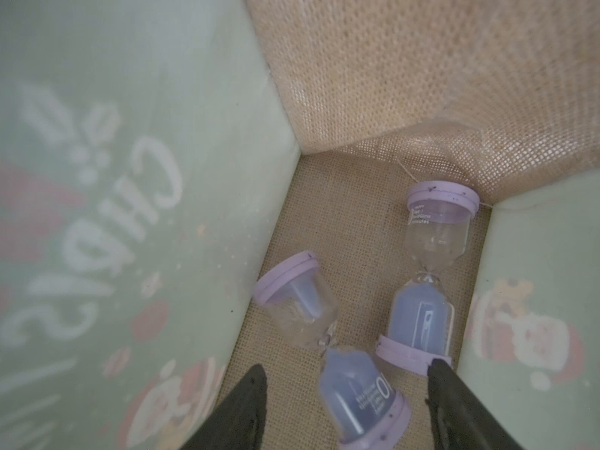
Query: What's the depth of the surface at (237, 404) in this frame? Tell me briefly.
Result: Close to 0.074 m.
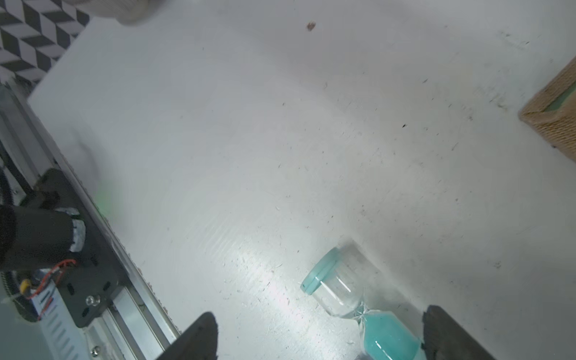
Query: What's the depth of the teal hourglass near (382, 340) in this frame? Tell me briefly.
Result: Close to 0.178 m.
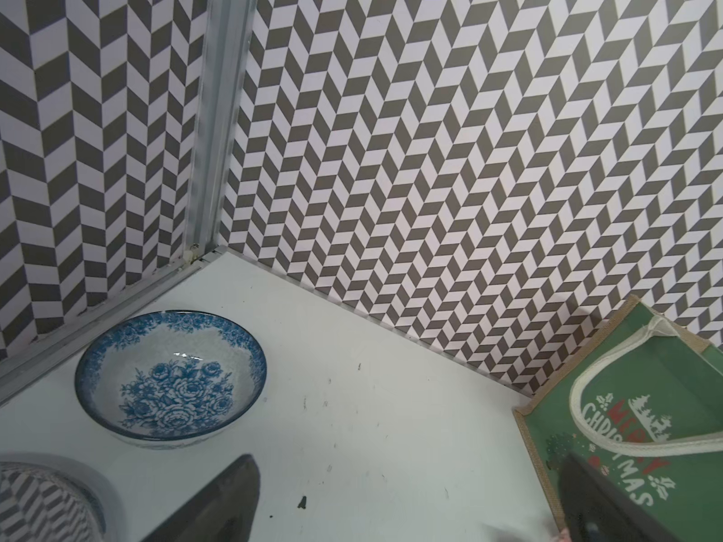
Query: What's the depth of the surface at (589, 183) in this frame? Tell me briefly.
Result: Close to 0.389 m.
